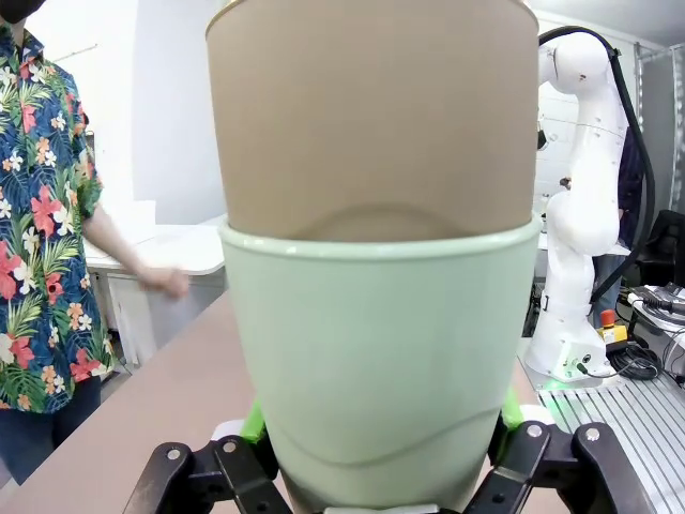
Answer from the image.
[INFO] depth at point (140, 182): 1841 mm
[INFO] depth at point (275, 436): 89 mm
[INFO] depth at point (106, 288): 2181 mm
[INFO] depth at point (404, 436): 73 mm
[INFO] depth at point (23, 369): 461 mm
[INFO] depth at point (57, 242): 532 mm
